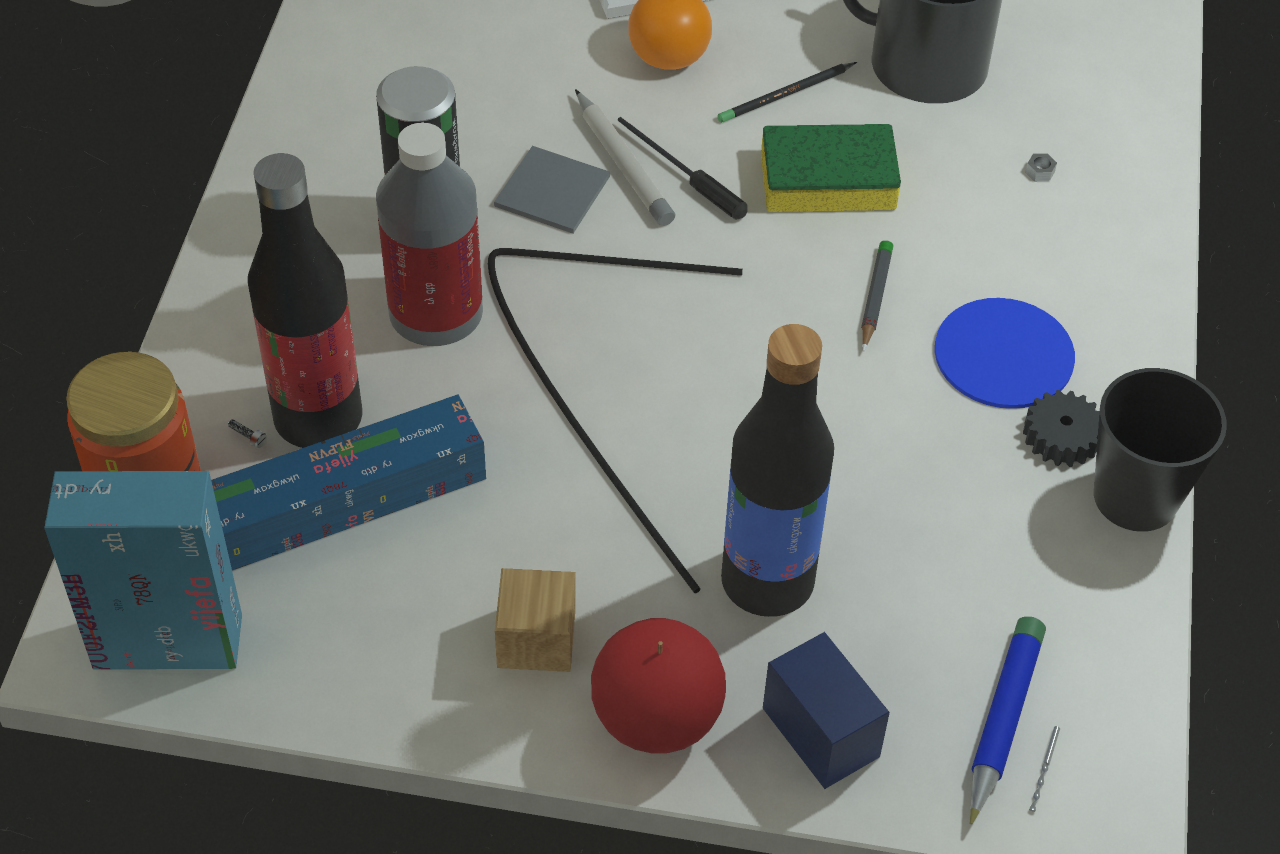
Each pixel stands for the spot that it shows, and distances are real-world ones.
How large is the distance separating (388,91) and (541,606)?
38.1 centimetres

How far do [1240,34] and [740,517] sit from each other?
1.748 meters

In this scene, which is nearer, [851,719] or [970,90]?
[851,719]

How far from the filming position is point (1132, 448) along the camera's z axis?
1.433 meters

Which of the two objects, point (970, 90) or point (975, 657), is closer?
point (975, 657)

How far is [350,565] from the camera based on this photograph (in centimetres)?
138.7

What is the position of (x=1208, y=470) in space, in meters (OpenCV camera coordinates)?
(0.619, 0.047, 2.364)

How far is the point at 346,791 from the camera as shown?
2105 millimetres

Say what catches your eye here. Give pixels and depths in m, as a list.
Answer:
- gear (1062, 428): 1.445 m

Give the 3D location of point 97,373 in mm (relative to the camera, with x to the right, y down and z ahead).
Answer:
(-336, -33, 1345)

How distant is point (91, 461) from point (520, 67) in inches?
20.02

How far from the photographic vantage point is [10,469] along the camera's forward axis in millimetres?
2335

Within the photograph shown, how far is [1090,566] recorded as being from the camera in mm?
1397

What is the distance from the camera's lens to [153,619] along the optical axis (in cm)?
129.2

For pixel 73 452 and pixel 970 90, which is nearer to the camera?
pixel 970 90

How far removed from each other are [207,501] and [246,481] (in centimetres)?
13.7

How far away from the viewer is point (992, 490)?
1.433 m

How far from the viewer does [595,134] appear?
1621 millimetres
